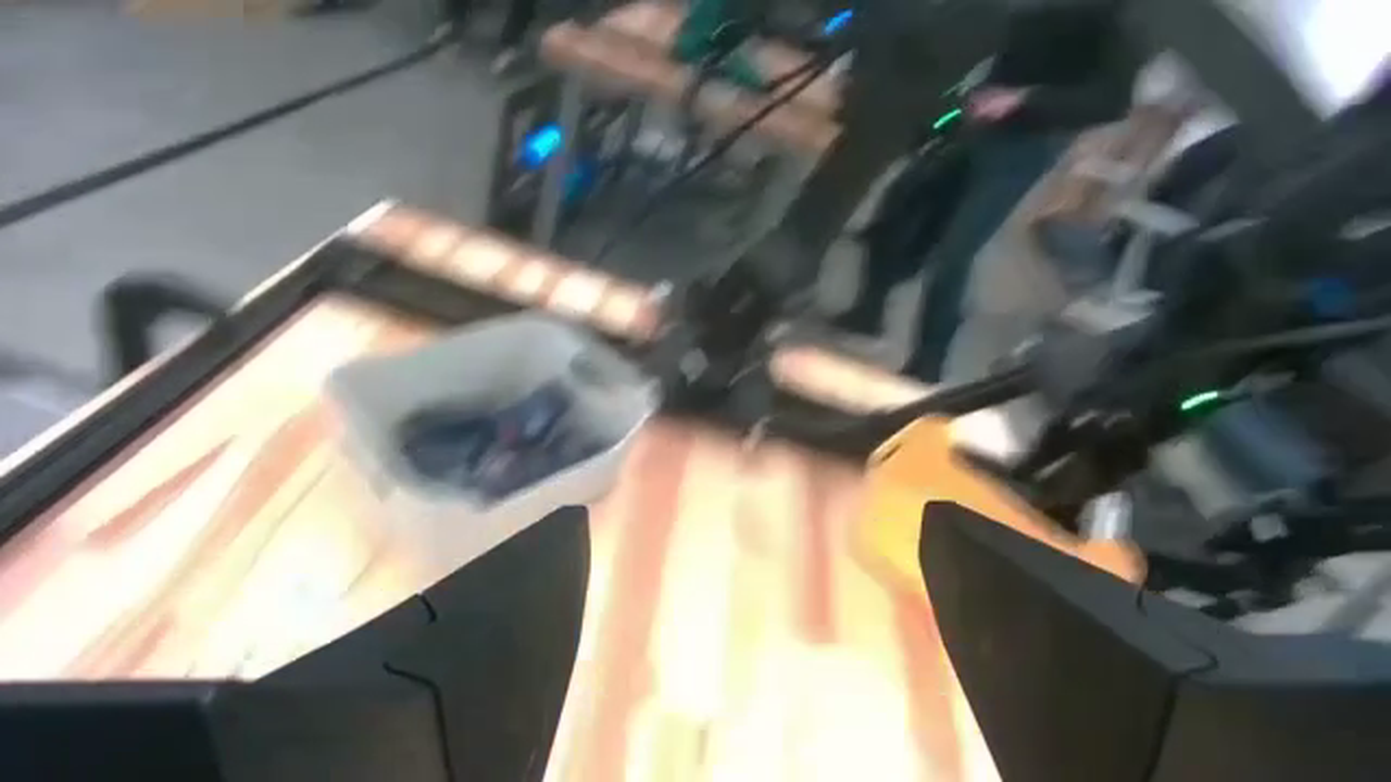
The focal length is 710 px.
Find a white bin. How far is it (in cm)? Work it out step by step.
Location: (485, 366)
Opposite edges: (368, 480), (643, 377)
Size in pixels = √((643 − 368)² + (480 − 377)²) = 294 px
Actual size ≈ 21.0 cm
Distance from the camera = focal length × actual size / size in pixels = 710 × 21.0 / 294 = 50.7 cm
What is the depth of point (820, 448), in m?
0.686
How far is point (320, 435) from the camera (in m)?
0.506
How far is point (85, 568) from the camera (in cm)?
38.2
